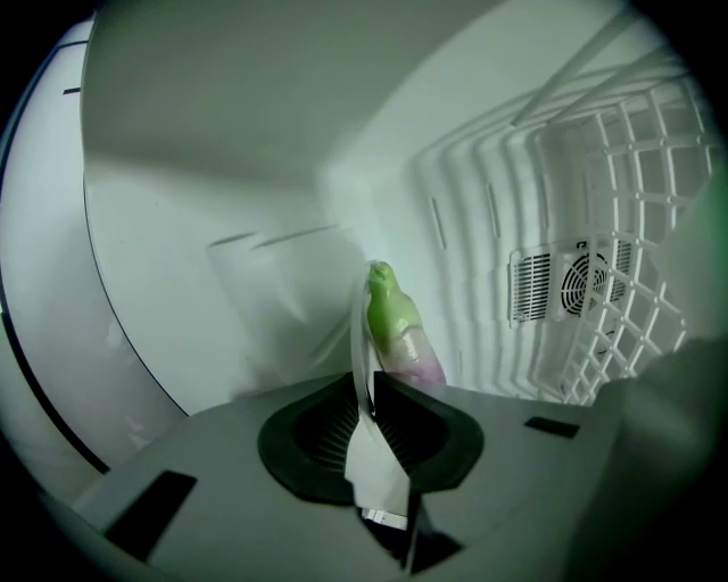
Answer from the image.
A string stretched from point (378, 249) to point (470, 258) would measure 0.106 metres.
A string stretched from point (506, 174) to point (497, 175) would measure 0.010 metres.
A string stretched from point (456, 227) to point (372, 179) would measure 0.103 metres.
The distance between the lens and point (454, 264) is 0.185 metres.
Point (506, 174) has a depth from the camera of 0.125 metres.
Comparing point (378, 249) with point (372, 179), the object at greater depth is point (378, 249).
